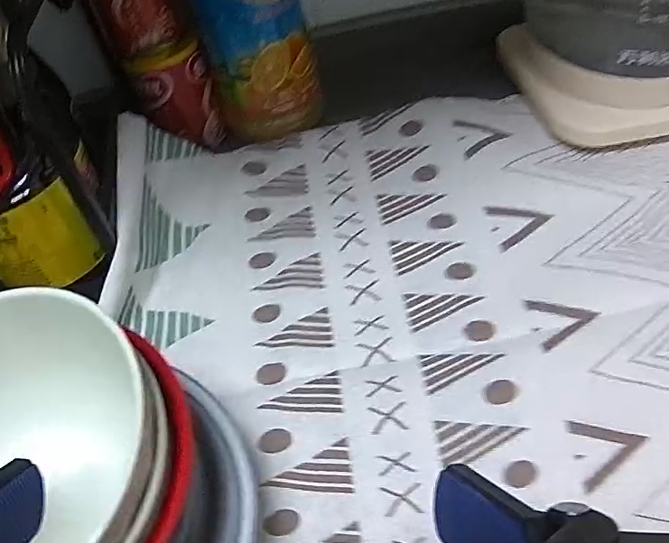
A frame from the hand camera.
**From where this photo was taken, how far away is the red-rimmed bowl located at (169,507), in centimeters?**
About 21.7 centimeters.

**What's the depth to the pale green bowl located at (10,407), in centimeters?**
I'd say 27.3 centimeters.

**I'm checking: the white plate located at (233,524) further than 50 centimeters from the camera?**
no

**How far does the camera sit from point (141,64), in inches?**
Approximately 18.2 inches.

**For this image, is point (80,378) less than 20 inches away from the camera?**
yes

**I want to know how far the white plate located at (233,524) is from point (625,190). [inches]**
Best guess: 12.8 inches.

